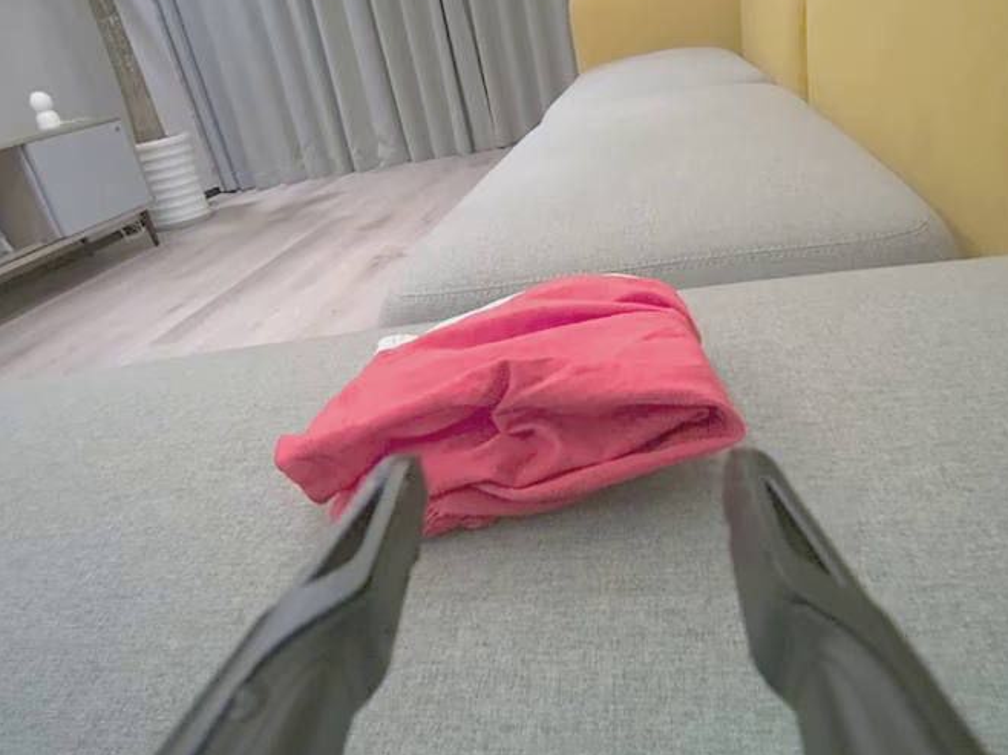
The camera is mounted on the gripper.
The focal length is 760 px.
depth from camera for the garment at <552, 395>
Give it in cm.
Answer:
Around 24.6 centimeters
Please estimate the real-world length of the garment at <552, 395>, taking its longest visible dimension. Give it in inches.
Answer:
Around 6.1 inches
